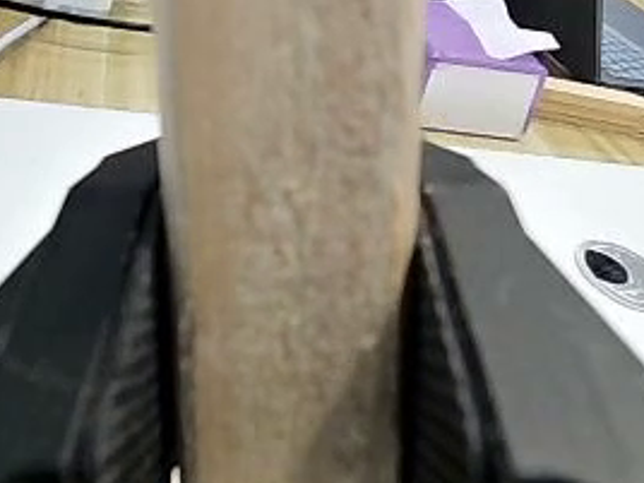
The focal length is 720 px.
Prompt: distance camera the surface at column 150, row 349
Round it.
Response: ~0.07 meters

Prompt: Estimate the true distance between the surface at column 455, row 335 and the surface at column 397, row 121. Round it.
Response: ~0.02 meters

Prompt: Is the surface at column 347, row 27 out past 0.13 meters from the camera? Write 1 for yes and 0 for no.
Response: 0

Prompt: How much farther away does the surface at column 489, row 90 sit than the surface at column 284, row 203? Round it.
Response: ~0.49 meters

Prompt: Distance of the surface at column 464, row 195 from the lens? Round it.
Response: ~0.08 meters

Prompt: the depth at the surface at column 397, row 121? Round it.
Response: ~0.07 meters

